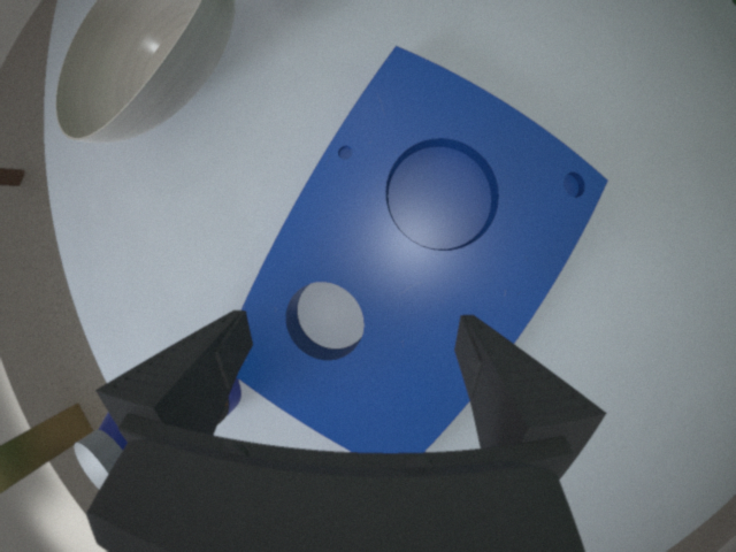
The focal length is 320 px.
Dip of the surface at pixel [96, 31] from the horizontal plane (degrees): 83 degrees
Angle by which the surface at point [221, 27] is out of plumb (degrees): 16 degrees
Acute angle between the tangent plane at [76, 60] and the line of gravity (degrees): 4 degrees
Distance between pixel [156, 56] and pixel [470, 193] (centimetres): 23 cm
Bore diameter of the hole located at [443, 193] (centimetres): 5 cm
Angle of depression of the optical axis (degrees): 79 degrees
